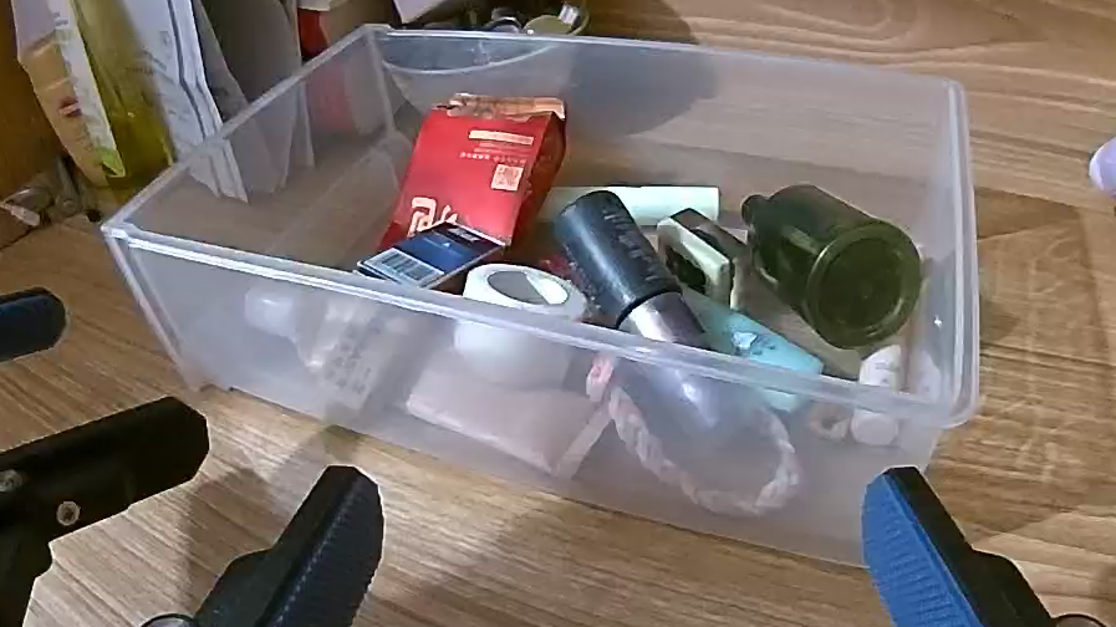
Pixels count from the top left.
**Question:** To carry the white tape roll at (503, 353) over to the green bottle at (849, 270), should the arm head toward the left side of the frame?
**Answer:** no

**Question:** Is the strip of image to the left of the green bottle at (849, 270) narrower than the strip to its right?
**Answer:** no

